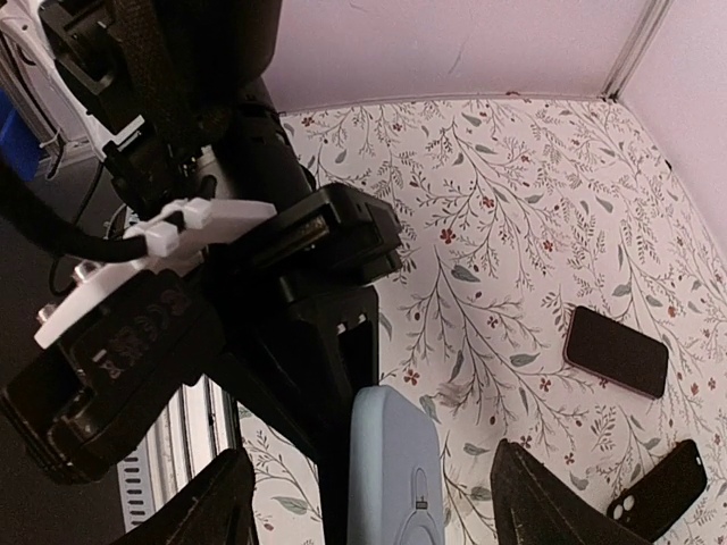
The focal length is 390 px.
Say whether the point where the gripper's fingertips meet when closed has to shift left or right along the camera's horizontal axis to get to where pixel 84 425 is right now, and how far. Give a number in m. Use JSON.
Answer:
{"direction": "left", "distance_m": 0.049}

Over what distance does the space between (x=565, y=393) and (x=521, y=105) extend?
0.44 m

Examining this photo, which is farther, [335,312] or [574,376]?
[574,376]

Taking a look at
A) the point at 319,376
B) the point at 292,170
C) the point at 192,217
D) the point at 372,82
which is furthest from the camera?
the point at 372,82

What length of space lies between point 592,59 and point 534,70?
5.04 inches

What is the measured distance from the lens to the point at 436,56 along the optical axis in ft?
1.76

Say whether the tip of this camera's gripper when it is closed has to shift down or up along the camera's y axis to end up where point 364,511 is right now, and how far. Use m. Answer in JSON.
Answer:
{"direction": "down", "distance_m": 0.024}

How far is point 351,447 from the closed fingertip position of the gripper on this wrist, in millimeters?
29

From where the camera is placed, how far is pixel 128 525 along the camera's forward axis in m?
0.27

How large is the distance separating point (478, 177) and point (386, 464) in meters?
0.42

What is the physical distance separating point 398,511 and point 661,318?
1.498 ft

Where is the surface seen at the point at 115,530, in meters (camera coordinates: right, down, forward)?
(-0.251, 0.261, 0.269)

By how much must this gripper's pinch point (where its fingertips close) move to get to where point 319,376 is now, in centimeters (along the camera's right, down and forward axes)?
(-1.6, -1.7, 3.0)

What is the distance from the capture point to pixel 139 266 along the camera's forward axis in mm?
71

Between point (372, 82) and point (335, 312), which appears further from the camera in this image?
point (372, 82)

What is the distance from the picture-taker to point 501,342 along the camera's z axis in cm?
37.5

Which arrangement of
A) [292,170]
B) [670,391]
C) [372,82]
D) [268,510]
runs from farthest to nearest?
[372,82] > [670,391] > [268,510] > [292,170]

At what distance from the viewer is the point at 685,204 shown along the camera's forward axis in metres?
0.47

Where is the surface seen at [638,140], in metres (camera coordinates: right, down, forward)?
(0.476, -0.226, 0.532)

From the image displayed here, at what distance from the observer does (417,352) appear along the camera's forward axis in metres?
0.37

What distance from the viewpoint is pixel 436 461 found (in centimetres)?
14.7

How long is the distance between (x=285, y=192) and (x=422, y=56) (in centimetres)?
50.9

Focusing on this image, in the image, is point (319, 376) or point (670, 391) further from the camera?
point (670, 391)

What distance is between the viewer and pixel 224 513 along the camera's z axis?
0.232 ft

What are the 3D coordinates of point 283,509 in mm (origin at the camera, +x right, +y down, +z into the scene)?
(-74, 216, 299)

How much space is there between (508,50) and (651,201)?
1.091 feet

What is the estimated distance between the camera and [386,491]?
0.11 meters
